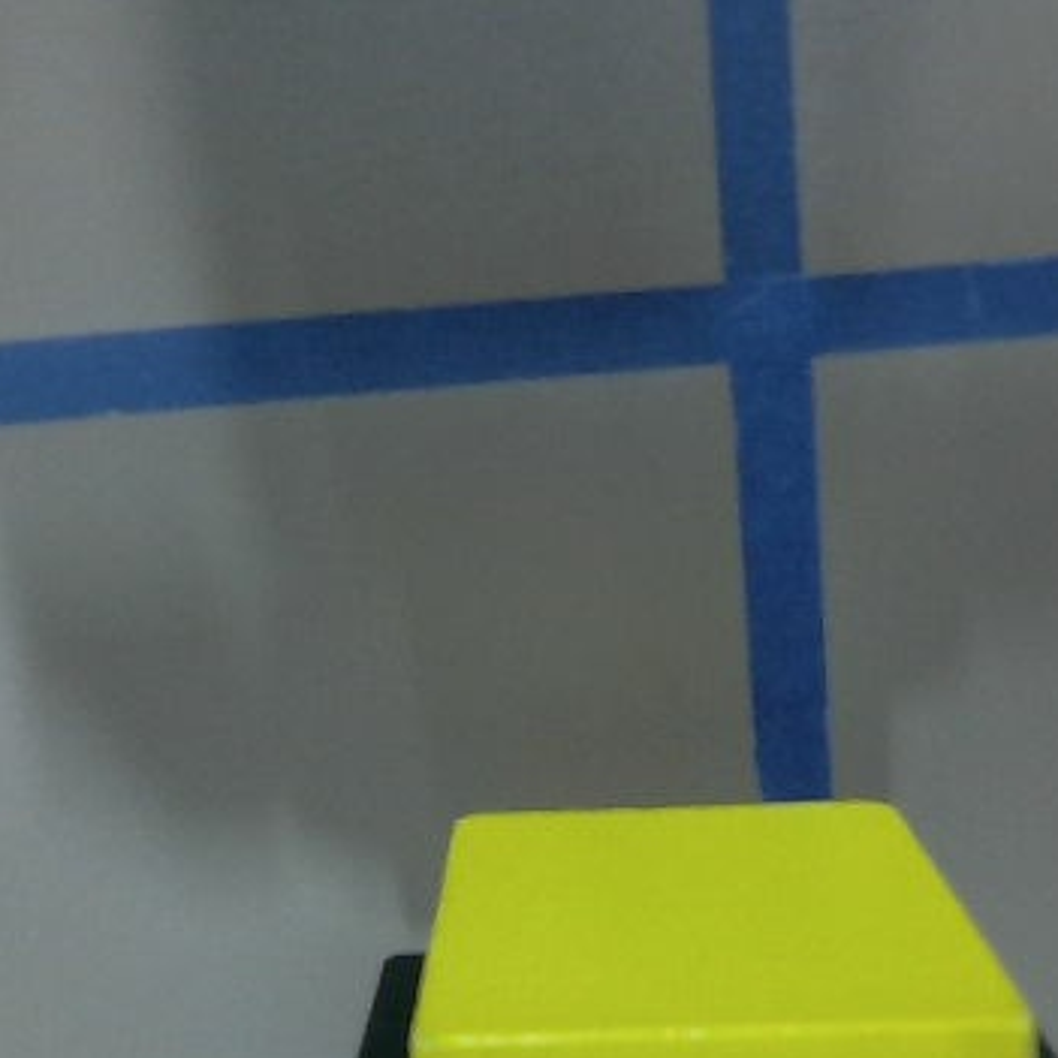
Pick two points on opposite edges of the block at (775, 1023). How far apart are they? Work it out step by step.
Real span: about 5.1 cm
Opposite edges: (414, 1023), (1032, 1023)
Apparent span = 1032 - 414 = 618 px
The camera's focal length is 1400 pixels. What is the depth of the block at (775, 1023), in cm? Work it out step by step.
Distance from the camera = focal length * real span / apparent span = 1400 * 5.1 / 618 = 11.6 cm
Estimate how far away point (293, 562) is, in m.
0.176
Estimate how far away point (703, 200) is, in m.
0.172
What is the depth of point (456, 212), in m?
0.170
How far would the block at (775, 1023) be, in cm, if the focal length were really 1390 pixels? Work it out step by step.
Distance from the camera = focal length * real span / apparent span = 1390 * 5.1 / 618 = 11.5 cm
